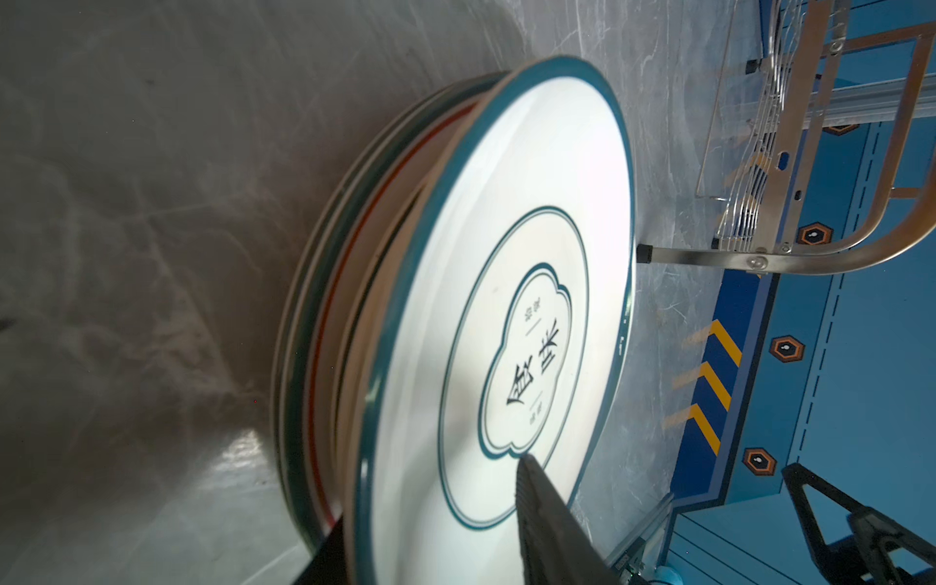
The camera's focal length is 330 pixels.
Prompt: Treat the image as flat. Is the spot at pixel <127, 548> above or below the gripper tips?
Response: below

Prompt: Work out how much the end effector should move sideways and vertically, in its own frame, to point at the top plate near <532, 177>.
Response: 2.4 centimetres right, 7.0 centimetres up

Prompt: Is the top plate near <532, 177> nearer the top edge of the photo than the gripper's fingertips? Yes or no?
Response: yes

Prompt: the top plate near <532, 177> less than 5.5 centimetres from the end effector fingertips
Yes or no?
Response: no

